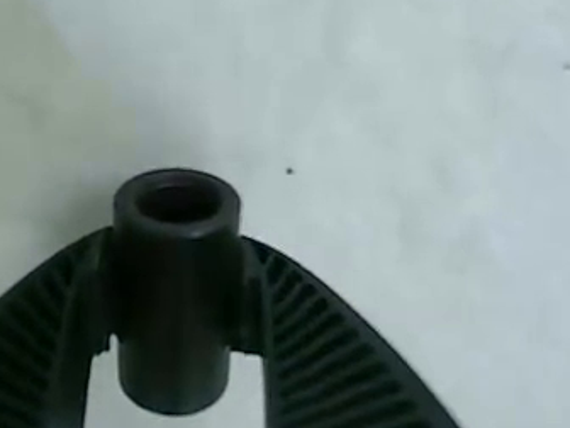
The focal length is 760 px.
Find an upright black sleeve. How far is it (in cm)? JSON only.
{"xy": [177, 298], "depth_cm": 12.0}
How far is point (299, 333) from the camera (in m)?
0.107
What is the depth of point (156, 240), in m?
0.115
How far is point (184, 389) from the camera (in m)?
0.129
